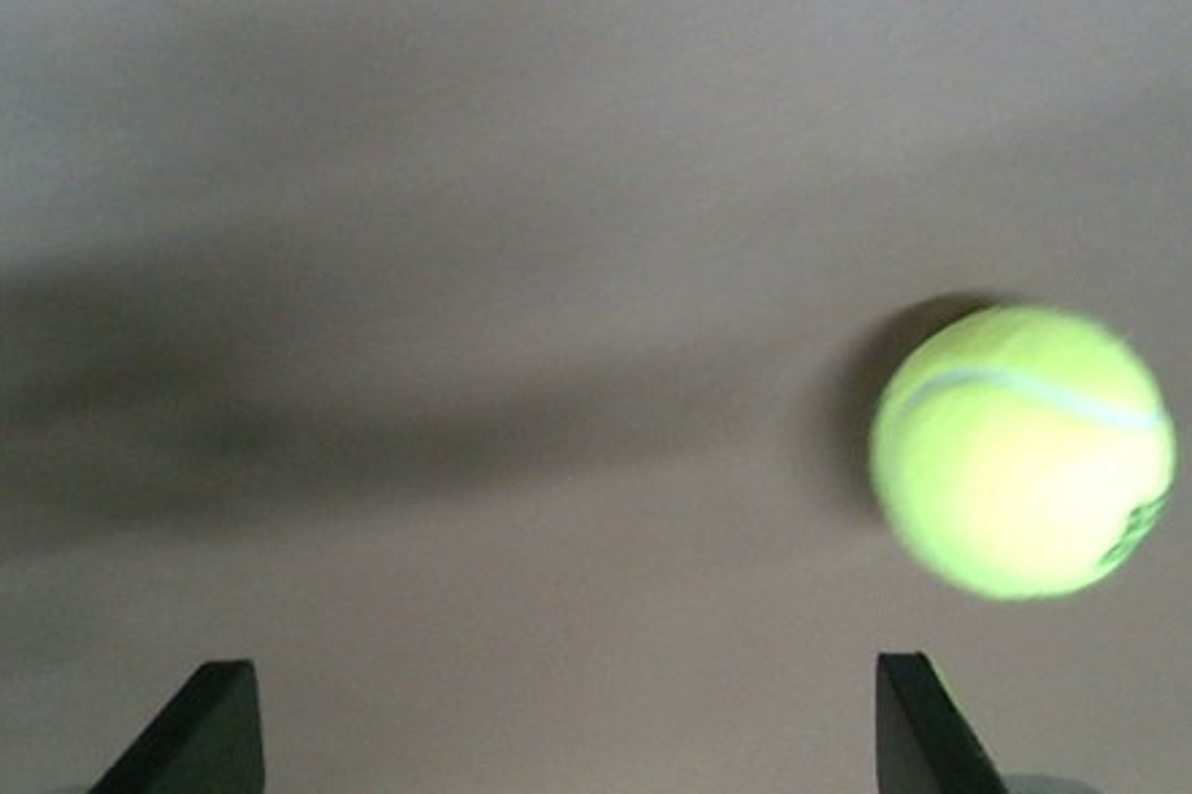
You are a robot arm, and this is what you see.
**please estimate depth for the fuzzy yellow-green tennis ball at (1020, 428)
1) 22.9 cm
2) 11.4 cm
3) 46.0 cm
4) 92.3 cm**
1

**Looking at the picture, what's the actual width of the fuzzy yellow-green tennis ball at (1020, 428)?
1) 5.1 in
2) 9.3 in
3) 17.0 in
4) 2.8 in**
4

